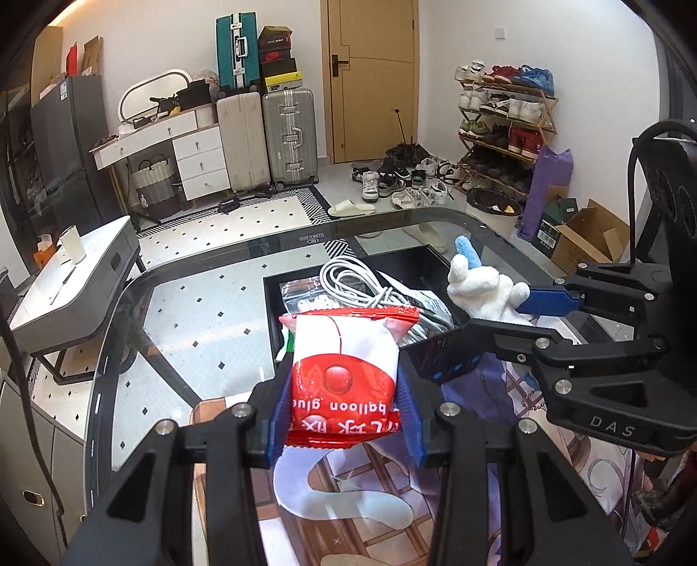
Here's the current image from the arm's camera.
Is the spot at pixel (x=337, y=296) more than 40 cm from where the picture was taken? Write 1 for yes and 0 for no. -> 0
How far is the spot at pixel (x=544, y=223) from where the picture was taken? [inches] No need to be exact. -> Approximately 43 in.
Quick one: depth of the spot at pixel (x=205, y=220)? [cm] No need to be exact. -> Approximately 149 cm.
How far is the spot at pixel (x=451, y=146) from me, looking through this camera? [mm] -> Approximately 1934 mm.
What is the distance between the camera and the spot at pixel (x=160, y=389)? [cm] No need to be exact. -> Approximately 64 cm.
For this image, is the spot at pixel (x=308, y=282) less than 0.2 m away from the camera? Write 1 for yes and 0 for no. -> 0
